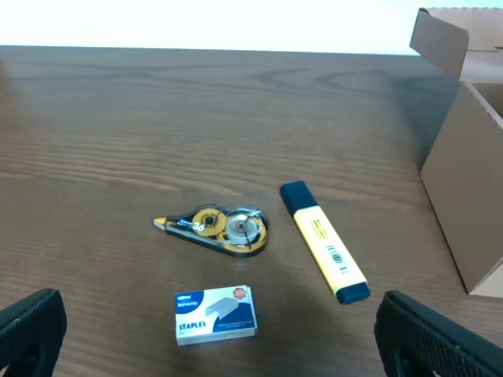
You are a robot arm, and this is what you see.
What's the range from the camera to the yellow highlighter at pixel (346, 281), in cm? 23.9 cm
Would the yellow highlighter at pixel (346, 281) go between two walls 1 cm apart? No
